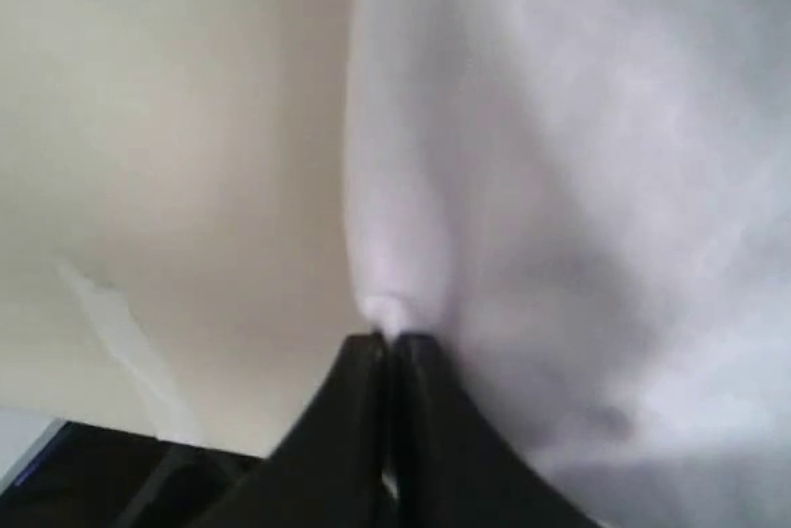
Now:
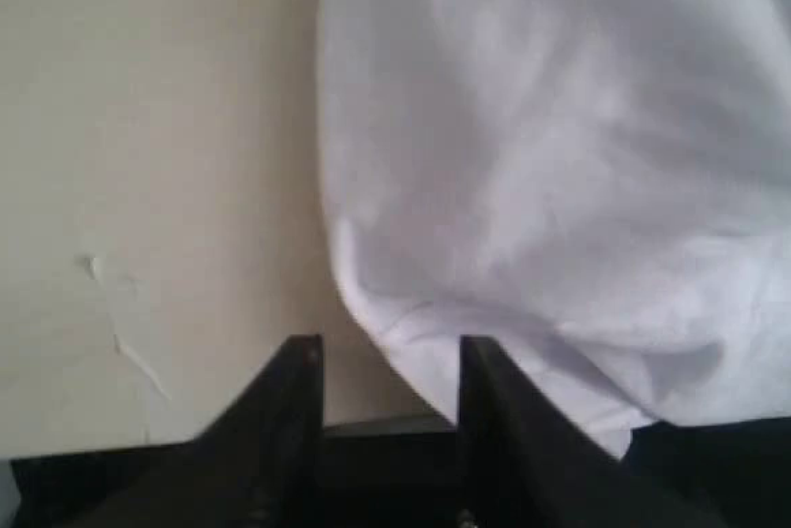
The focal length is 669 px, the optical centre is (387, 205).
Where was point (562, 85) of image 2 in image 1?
[760, 106]
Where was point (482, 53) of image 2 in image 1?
[596, 30]
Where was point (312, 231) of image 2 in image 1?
[311, 266]
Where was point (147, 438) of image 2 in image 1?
[150, 435]
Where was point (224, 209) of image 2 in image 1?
[190, 219]
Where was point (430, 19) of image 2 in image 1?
out of view
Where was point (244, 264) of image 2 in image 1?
[226, 288]
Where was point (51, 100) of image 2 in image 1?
out of view
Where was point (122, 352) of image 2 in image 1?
[105, 350]
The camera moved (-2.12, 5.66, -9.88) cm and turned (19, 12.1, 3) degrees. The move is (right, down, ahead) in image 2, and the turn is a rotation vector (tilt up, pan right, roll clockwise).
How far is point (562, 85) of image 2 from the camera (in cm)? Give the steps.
In image 1: (760, 106)
Lens distortion: small
With the camera's turn undone = (760, 106) rotated by (-19, -12.1, -3) degrees = (592, 315)
Disparity in y = 315 - 85 = 230 px
Pixels from centre = 315 - 205 = 110 px
Depth = (focal length × move down - pixels from centre × move ahead) / disparity = (669 × 5.66 - 110 × (-9.88)) / 230 = (3786.54 - (-1086.8)) / 230 = 4873.34 / 230 = 21.2 cm
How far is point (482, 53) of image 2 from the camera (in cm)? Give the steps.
In image 1: (596, 30)
Lens distortion: small
With the camera's turn undone = (596, 30) rotated by (-19, -12.1, -3) degrees = (440, 253)
Disparity in y = 253 - 53 = 200 px
Pixels from centre = 253 - 205 = 48 px
Depth = (focal length × move down - pixels from centre × move ahead) / disparity = (669 × 5.66 - 48 × (-9.88)) / 200 = (3786.54 - (-474.24)) / 200 = 4260.78 / 200 = 21.3 cm
